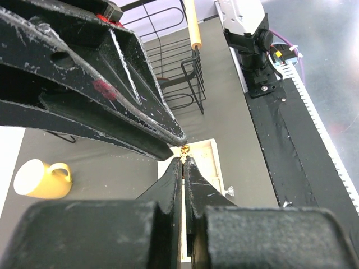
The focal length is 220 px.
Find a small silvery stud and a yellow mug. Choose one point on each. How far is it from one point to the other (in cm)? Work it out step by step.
Small silvery stud: at (229, 192), depth ≈ 43.2 cm
Yellow mug: at (42, 178), depth ≈ 47.6 cm
Gap in the image plane ≈ 40.1 cm
Depth gap = 47.6 - 43.2 = 4.4 cm
Distance = √(gap in the image plane² + depth gap²) = √(40.1² + 4.4²) = 40.3 cm
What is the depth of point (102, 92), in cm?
10.7
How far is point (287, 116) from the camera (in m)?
0.473
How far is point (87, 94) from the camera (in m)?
0.105
